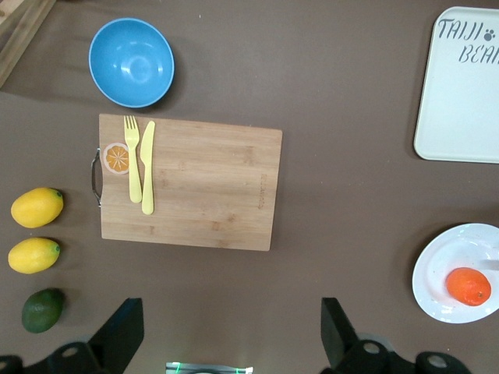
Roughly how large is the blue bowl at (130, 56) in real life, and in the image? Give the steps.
Real span ~ 13.7 cm
Edge pixels: (131, 18), (131, 107)
Span in pixels = 107 - 18 = 89 px
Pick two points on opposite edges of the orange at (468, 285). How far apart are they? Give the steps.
Real span ~ 7.1 cm
Edge pixels: (456, 298), (481, 273)
Span in pixels = sqrt((481 - 456)**2 + (298 - 273)**2) = 35 px
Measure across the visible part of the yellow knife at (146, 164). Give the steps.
Real span ~ 16.7 cm
Edge pixels: (146, 213), (147, 124)
Span in pixels = sqrt((147 - 146)**2 + (213 - 124)**2) = 89 px
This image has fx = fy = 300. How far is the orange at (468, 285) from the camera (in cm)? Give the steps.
Distance = focal length * real span / span in pixels = 300 * 7.1 / 35 = 60.9 cm
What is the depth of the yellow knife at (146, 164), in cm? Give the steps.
Distance = focal length * real span / span in pixels = 300 * 16.7 / 89 = 56.3 cm
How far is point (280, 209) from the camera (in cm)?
59.6
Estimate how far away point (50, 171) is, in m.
0.565
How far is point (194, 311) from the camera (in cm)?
64.0
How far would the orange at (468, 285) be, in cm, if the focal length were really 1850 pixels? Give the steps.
Distance = focal length * real span / span in pixels = 1850 * 7.1 / 35 = 375.3 cm
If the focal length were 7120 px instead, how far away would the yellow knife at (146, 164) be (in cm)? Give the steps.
Distance = focal length * real span / span in pixels = 7120 * 16.7 / 89 = 1336.0 cm
